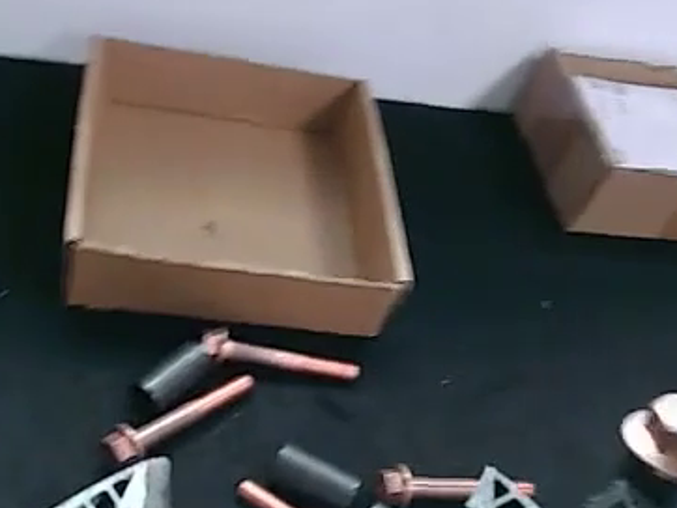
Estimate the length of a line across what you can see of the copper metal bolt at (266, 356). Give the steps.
Real size: about 7.3 cm
Endpoints: (203, 340), (355, 379)
Apparent size = sqrt((355 - 203)^2 + (379 - 340)^2) = 157 px
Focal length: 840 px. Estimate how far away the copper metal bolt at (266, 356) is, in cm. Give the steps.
Distance = focal length * real size / apparent size = 840 * 7.3 / 157 = 39.1 cm
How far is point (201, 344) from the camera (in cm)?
36.5
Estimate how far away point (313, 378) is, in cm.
38.5
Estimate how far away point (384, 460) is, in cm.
36.6
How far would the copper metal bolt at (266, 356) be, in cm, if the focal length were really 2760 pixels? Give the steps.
Distance = focal length * real size / apparent size = 2760 * 7.3 / 157 = 128.3 cm
